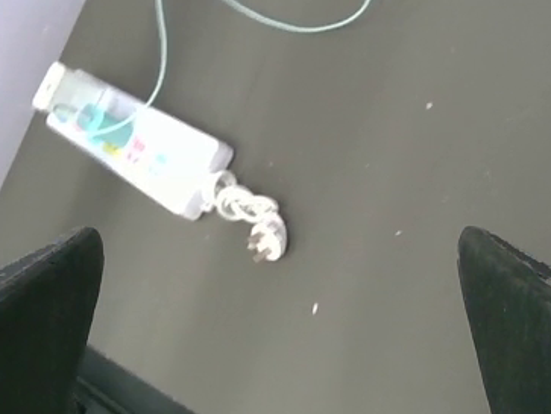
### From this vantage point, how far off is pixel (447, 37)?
48.1 centimetres

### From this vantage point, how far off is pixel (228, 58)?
63.2 centimetres

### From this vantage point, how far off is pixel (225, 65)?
63.1 centimetres

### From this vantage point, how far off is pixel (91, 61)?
79.0 centimetres

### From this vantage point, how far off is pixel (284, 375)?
48.2 centimetres

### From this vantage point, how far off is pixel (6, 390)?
10.2 centimetres

